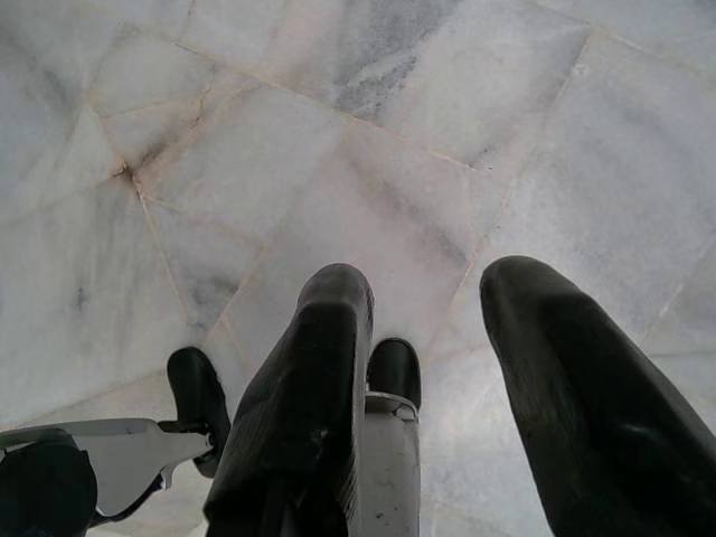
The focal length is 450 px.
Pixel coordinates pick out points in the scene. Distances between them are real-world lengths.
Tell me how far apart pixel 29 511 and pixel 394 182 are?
529 mm

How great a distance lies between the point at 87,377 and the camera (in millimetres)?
716

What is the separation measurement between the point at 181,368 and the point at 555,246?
1.870 feet

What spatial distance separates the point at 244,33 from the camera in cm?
69.1

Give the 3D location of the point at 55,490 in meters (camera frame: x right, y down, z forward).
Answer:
(-0.218, 0.163, 0.326)

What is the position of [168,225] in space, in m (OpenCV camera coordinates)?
(-0.294, -0.060, 0.702)

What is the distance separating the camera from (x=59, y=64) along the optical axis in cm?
72.8

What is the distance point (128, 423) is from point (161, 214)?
0.347m

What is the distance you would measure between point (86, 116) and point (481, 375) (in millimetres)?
728

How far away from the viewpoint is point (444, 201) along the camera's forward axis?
64.9 centimetres

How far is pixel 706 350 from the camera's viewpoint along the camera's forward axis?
0.610 meters

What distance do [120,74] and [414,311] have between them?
592mm

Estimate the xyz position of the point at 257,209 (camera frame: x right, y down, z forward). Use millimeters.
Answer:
(-151, -82, 685)

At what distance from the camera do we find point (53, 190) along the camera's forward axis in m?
0.726

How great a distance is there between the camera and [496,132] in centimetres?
64.3

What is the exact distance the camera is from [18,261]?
0.732m

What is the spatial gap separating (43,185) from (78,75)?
186 mm

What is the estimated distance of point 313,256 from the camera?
67.3 cm
